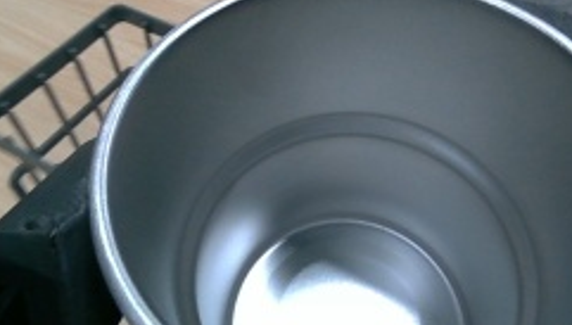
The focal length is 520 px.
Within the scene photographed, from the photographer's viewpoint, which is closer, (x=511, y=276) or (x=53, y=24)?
(x=511, y=276)

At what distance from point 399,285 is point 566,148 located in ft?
0.16

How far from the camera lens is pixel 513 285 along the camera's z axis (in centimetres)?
9.2

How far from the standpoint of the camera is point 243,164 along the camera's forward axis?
10.0cm

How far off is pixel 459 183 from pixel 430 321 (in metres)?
0.03

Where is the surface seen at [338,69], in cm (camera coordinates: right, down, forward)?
(1.0, -1.7, 9.4)

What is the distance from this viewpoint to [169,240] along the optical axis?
0.09m

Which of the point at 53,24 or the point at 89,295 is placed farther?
the point at 53,24

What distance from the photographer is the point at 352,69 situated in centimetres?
9.4

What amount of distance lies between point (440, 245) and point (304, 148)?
3.6 centimetres

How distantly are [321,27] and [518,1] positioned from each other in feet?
5.52

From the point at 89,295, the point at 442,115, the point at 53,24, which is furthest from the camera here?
the point at 53,24

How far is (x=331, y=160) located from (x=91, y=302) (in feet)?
0.18

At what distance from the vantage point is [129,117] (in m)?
0.07

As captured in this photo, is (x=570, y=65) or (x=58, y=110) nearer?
(x=570, y=65)

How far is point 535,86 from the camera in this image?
0.08 m

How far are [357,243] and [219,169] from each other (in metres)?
0.04

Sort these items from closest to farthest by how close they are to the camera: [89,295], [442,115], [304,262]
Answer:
[89,295]
[442,115]
[304,262]

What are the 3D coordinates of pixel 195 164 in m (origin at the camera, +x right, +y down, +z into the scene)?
(-0.016, 0.000, 0.091)

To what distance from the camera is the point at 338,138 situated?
104mm

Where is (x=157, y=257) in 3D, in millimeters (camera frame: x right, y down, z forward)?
(-20, 15, 82)

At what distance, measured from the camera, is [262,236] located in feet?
0.37

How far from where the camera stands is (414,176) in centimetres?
10.5
